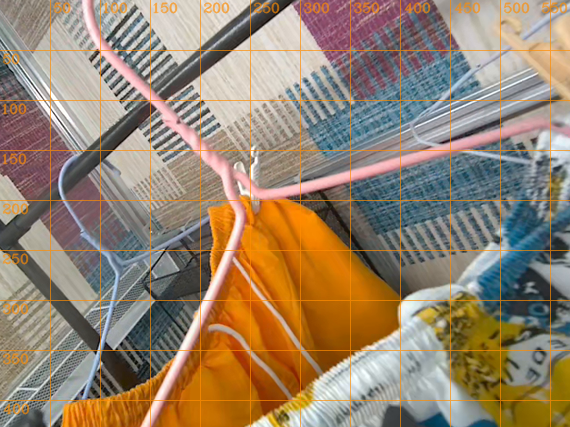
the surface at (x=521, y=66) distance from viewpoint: 0.52 meters
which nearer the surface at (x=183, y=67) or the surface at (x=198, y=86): The surface at (x=183, y=67)
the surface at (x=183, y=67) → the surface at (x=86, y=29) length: 0.48 meters
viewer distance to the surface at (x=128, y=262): 0.84 meters
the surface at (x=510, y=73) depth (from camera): 0.52 meters
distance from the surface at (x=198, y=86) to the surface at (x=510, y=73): 0.40 meters
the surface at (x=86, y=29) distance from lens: 0.68 meters
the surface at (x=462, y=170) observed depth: 0.61 meters
